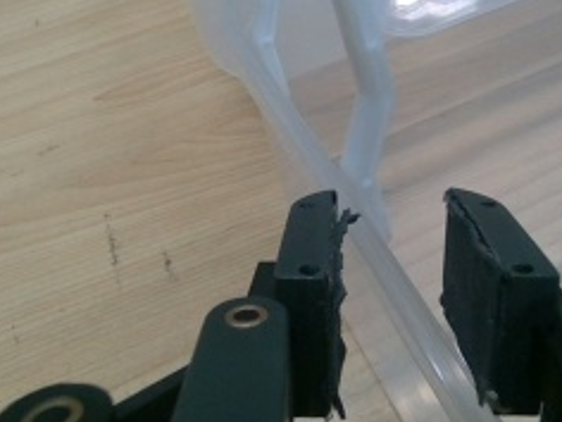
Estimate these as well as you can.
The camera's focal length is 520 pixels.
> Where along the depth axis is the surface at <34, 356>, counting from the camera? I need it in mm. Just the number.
212
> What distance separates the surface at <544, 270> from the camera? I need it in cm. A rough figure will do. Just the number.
7
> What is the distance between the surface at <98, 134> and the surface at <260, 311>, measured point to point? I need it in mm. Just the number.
229
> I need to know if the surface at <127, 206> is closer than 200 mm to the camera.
no
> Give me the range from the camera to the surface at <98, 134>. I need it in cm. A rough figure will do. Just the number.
28
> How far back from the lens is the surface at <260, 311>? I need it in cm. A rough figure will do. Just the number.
7
